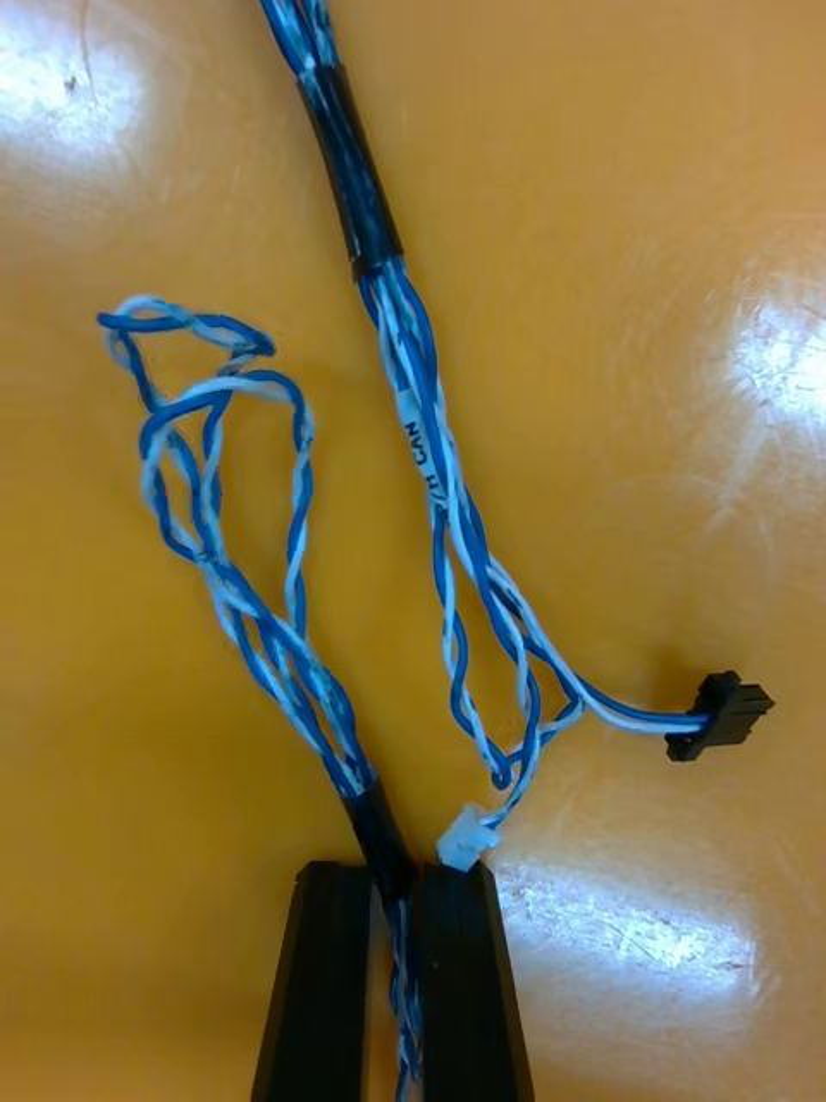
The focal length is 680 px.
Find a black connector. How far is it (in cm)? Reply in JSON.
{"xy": [725, 710], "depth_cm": 8.6}
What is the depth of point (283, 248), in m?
0.07
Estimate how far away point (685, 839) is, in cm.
9.9
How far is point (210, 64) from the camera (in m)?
0.07
